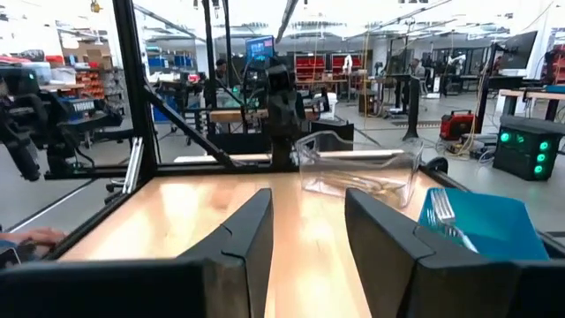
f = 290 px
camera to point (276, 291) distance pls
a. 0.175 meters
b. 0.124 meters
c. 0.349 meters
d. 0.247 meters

c. 0.349 meters

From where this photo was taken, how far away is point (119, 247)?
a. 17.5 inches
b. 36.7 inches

a. 17.5 inches

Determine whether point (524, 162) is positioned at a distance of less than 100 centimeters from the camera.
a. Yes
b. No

b. No

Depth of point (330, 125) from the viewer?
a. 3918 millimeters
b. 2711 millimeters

b. 2711 millimeters

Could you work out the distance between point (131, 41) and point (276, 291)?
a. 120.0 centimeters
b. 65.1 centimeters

b. 65.1 centimeters

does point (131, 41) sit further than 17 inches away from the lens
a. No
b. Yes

b. Yes

